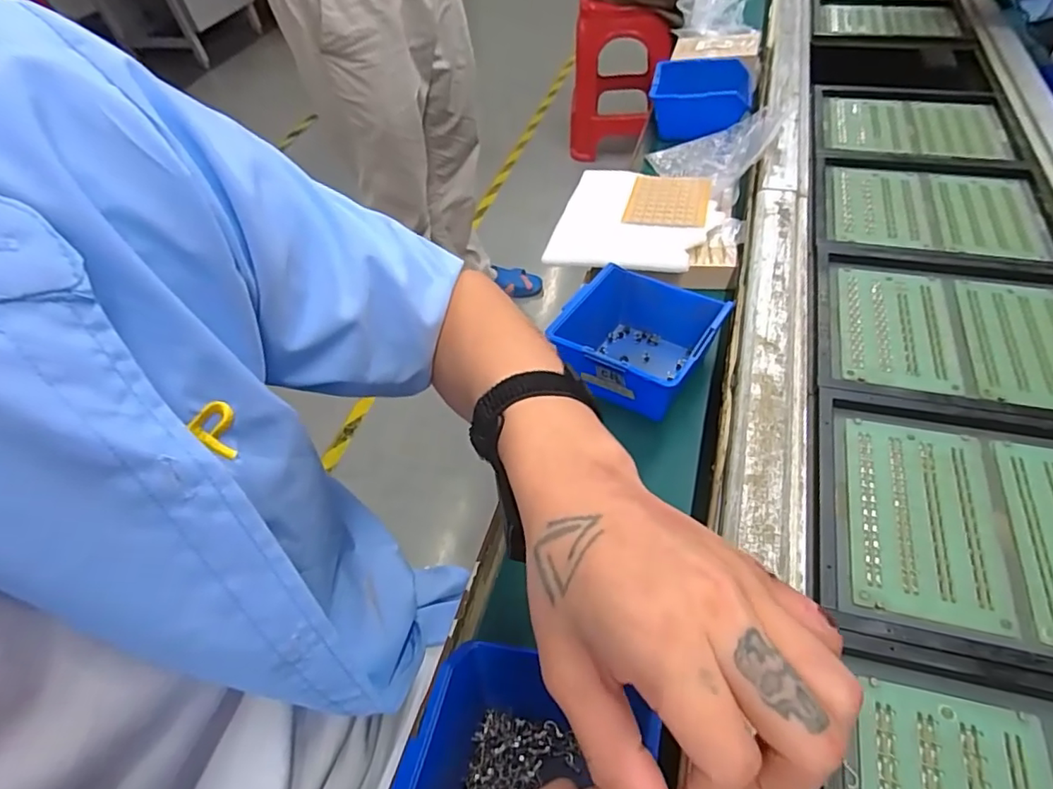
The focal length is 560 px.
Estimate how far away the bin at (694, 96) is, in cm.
78.9
